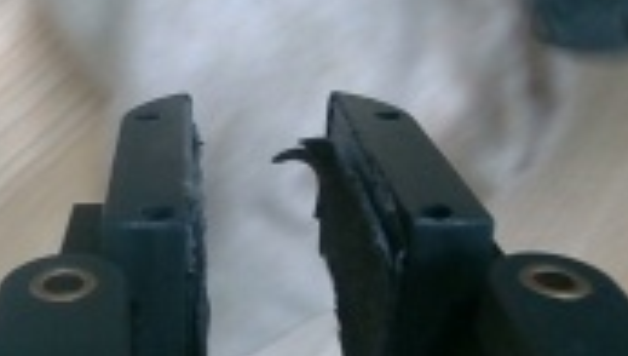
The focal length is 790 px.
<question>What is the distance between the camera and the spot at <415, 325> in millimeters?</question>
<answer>The z-distance from the camera to the spot at <415, 325> is 86 millimetres.</answer>
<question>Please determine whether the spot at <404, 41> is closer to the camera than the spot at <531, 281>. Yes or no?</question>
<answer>no</answer>
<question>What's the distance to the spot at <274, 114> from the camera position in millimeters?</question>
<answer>The range from the camera to the spot at <274, 114> is 173 millimetres.</answer>
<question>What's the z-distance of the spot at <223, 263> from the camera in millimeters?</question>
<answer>The camera is separated from the spot at <223, 263> by 163 millimetres.</answer>
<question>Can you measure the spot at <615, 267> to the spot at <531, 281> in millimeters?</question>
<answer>The segment joining the spot at <615, 267> and the spot at <531, 281> has a length of 141 millimetres.</answer>
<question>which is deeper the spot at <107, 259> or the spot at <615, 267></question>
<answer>Between the spot at <107, 259> and the spot at <615, 267>, the object deeper in the scene is the spot at <615, 267>.</answer>
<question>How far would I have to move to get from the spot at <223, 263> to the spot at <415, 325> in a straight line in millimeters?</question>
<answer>The vector from the spot at <223, 263> to the spot at <415, 325> has a length of 83 millimetres.</answer>
